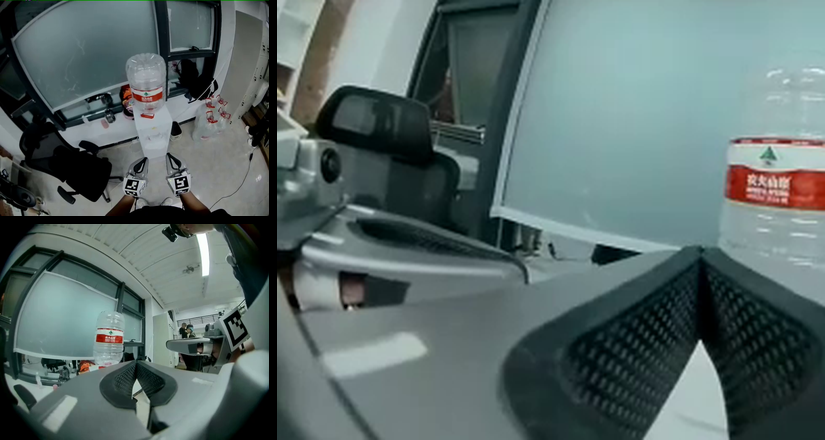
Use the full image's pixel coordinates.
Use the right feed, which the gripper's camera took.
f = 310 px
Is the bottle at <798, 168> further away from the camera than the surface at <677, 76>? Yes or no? no
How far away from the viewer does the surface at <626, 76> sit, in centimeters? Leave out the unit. 120.5
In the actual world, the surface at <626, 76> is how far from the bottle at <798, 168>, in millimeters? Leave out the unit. 1032
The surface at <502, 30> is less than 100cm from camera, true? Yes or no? no
